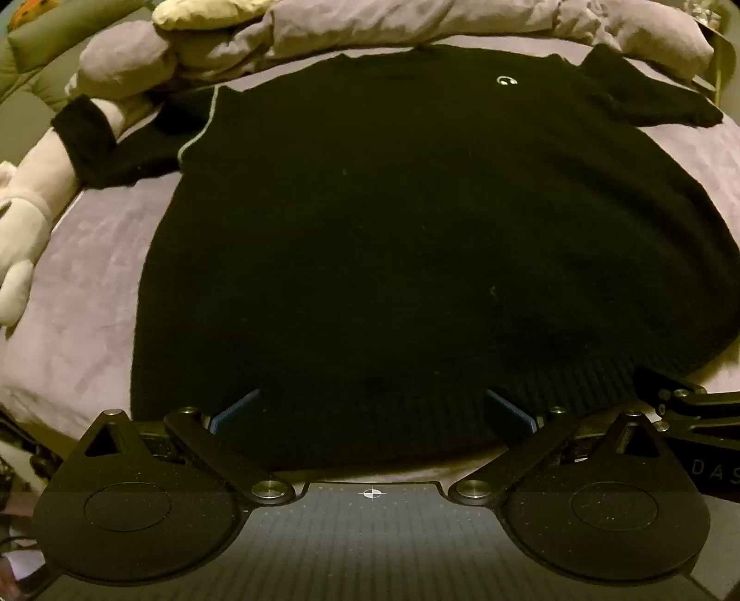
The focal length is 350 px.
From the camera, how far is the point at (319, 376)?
19.8 cm.
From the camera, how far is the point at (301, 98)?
40.4 cm.
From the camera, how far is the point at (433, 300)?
21.4 cm.
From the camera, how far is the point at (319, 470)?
18.6 cm.
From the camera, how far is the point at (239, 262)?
24.3 cm.
